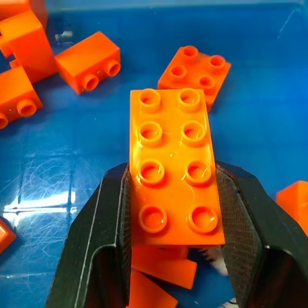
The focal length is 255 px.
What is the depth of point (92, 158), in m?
0.132
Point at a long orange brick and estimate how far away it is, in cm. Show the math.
Position in the image: (175, 169)
Edges: (129, 170), (214, 165)
Size in the image = sqrt((214 - 129)^2 + (170 - 165)^2) = 85 px
Actual size: about 3.2 cm
Depth = focal length * actual size / size in the image = 255 * 3.2 / 85 = 9.6 cm
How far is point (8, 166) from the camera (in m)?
0.131
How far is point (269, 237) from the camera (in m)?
0.060
